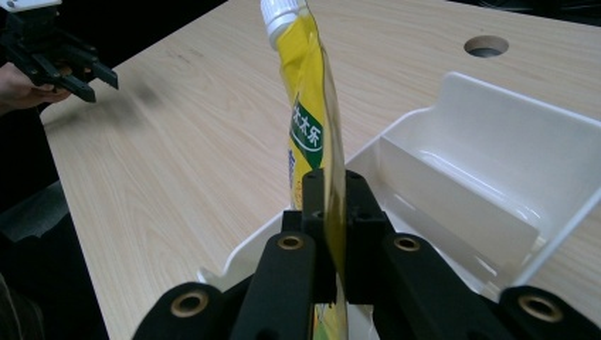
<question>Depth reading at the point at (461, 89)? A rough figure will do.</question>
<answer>I'd say 9 inches.</answer>
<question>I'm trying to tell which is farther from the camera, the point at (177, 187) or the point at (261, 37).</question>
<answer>The point at (261, 37) is further.</answer>
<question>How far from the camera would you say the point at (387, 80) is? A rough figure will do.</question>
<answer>15 inches or so.</answer>
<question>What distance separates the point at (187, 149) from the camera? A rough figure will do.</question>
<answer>The point at (187, 149) sits about 16 inches away.</answer>
